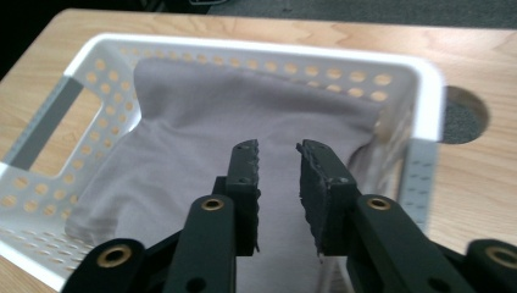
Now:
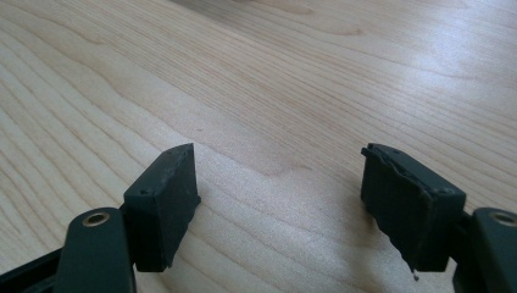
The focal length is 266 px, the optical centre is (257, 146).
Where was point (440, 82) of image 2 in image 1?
out of view
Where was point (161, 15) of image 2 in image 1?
out of view
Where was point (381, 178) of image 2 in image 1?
on the gripper
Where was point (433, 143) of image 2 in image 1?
out of view
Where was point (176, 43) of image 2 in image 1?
out of view
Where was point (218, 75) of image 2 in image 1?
out of view
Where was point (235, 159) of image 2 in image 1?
out of view
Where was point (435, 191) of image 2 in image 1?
on the gripper
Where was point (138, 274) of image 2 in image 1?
on the gripper
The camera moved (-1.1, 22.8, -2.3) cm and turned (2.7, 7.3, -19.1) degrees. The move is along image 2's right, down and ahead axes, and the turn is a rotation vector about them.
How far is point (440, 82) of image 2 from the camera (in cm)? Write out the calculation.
In image 1: out of view, so can't triangulate
Depth by eye ~ 13.6 cm
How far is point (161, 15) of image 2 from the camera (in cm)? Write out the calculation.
In image 1: out of view, so can't triangulate
Depth by eye ~ 16.5 cm
